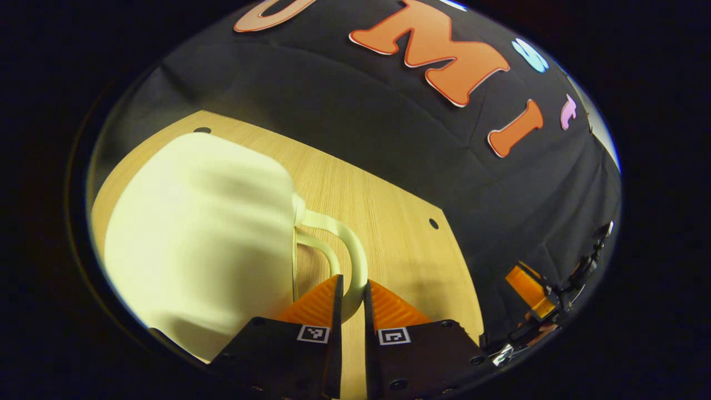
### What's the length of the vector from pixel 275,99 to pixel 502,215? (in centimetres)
~78.3 cm

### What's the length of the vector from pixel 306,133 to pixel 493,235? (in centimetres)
~73.0 cm

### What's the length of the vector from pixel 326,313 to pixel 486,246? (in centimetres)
~68.9 cm

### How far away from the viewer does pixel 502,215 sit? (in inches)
~17.3 in

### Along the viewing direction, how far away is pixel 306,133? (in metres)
~0.437 m

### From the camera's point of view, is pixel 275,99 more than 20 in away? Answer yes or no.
no

